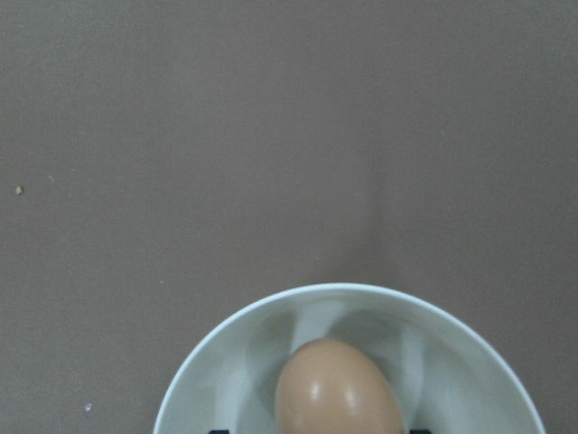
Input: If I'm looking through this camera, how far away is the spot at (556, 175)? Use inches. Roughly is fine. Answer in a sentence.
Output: From the viewpoint of this photo, the spot at (556, 175) is 7 inches away.
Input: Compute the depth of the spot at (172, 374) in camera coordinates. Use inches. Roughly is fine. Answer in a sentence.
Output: The distance between the lens and the spot at (172, 374) is 7 inches.
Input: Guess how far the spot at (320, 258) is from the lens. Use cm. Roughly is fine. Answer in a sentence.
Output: Relative to the camera, the spot at (320, 258) sits at a depth of 18 centimetres.
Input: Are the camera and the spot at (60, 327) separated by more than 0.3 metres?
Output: Nope
